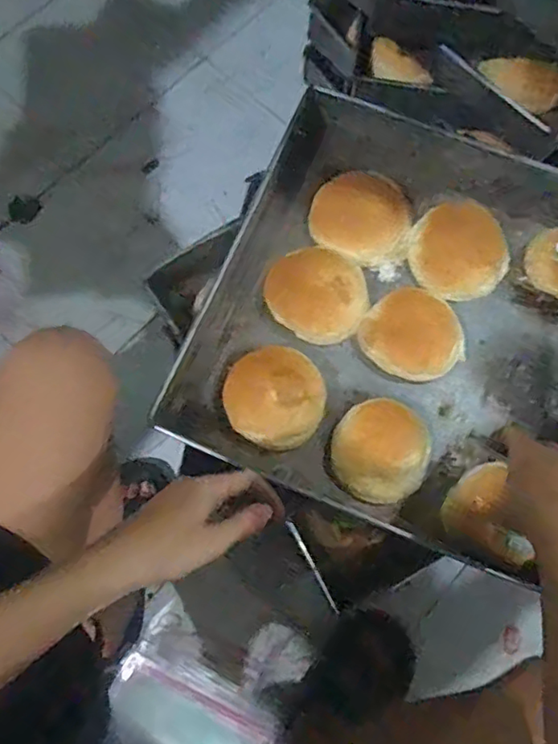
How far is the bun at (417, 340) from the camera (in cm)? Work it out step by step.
Endpoints: (356, 334), (464, 334)
Real size ≈ 11.1 cm
Size in the image = 464 - 356 = 108 px
Focal length ≈ 580 px
Depth = focal length · real size / size in the image = 580 · 11.1 / 108 = 59.6 cm
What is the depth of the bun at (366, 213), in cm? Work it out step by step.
Endpoints: (316, 193), (406, 238)
Real size ≈ 11.0 cm
Size in the image = √((406 - 316)² + (238 - 193)²) = 101 px
Depth = focal length · real size / size in the image = 580 · 11.0 / 101 = 63.2 cm
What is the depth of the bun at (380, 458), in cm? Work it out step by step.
Endpoints: (379, 397), (379, 505)
Real size ≈ 10.7 cm
Size in the image = 505 - 397 = 108 px
Depth = focal length · real size / size in the image = 580 · 10.7 / 108 = 57.5 cm
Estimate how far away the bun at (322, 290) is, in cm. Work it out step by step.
Endpoints: (262, 295), (368, 295)
Real size ≈ 11.0 cm
Size in the image = 368 - 262 = 106 px
Depth = focal length · real size / size in the image = 580 · 11.0 / 106 = 60.2 cm
